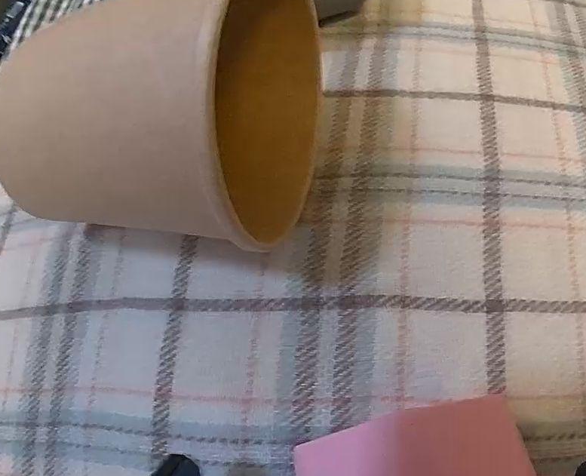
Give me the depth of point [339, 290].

14.5cm

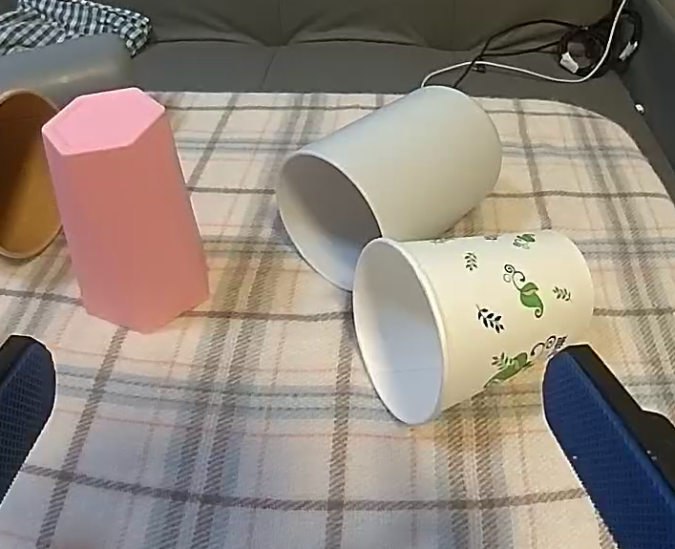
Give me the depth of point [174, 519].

20.1cm

